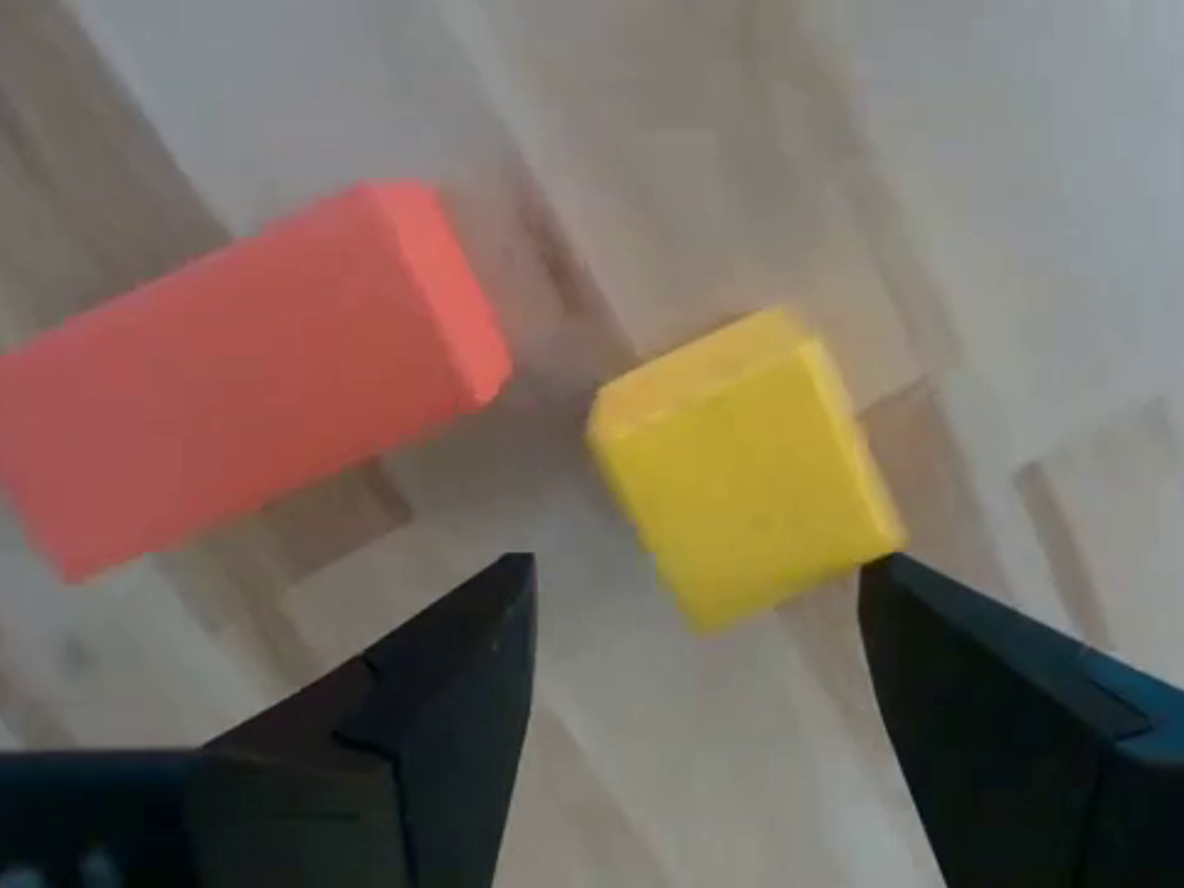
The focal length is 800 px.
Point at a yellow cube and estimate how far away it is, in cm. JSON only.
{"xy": [728, 447], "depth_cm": 9.8}
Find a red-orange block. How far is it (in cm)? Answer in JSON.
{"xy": [307, 349], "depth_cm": 9.4}
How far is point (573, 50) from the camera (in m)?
0.112
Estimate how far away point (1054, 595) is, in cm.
13.8
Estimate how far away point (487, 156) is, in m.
0.116
